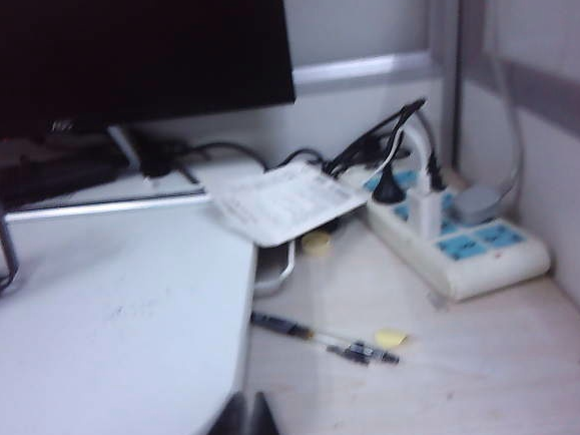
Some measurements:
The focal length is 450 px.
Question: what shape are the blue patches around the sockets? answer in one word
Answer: rectangular

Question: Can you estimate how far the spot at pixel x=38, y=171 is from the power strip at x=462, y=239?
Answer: Roughly 51.1 centimeters.

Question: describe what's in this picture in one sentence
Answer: a blurry view of a desk corner with a black monitor, a printed white sheet, some pens, tangled cables and a white power strip with plugs in it, with dark gripper tips at the bottom edge.

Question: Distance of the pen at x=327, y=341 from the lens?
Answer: Roughly 37.2 centimeters.

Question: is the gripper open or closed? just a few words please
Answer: nearly closed

